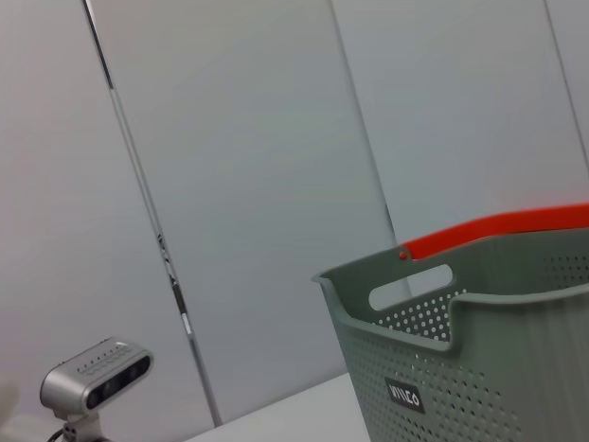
Query: I want to know how far the bin located at (482, 372) is from the camera.
[A] 358 mm
[B] 205 mm
[C] 117 mm
[D] 626 mm
Result: A
Query: How far back from the lens is the surface at (174, 264)?
[A] 3737 mm
[B] 863 mm
[C] 1796 mm
Result: B
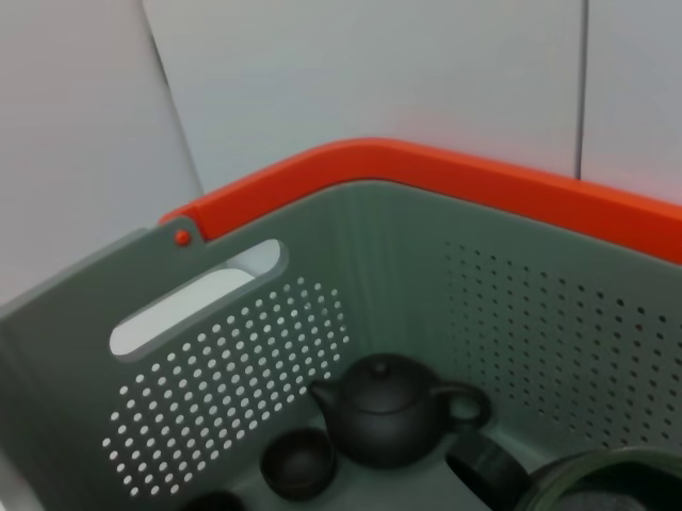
Query: I want to know how far the small dark cup located at (299, 463) is from the camera.
[A] 224 mm
[B] 426 mm
Result: B
Query: How far back from the lens is the surface at (570, 346)?
[A] 568 mm
[B] 349 mm
Result: B
